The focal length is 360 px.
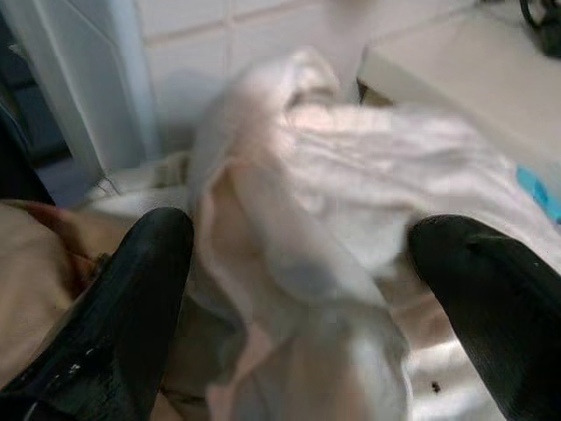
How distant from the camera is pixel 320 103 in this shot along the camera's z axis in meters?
0.146

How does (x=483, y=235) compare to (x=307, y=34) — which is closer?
(x=483, y=235)

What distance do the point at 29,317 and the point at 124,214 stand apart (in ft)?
0.237

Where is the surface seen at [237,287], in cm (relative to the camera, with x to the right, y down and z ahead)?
(-1.0, 2.0, 8.9)

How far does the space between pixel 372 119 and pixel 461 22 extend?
316 millimetres

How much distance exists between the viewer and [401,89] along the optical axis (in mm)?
314

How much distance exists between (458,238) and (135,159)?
218 millimetres

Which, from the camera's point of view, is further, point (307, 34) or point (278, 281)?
point (307, 34)

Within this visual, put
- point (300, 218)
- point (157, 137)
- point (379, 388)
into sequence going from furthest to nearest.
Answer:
point (157, 137) > point (300, 218) > point (379, 388)

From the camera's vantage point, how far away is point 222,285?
90 mm

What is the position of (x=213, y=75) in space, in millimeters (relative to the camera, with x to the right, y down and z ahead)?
(-40, -80, 218)

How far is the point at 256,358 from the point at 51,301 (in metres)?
0.080

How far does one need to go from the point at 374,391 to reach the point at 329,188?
6.0 cm

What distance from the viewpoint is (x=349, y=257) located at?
0.088 metres

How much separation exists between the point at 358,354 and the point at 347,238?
0.037 metres

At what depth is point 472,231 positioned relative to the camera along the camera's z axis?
83 millimetres

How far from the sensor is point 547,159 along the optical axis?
0.865ft

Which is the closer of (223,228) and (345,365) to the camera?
(345,365)

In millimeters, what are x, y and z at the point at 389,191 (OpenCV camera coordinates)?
(36, -5, 116)

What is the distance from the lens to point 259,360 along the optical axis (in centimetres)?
7.9

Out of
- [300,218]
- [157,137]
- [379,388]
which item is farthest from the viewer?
[157,137]

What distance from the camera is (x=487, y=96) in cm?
30.9

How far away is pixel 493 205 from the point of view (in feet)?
0.428
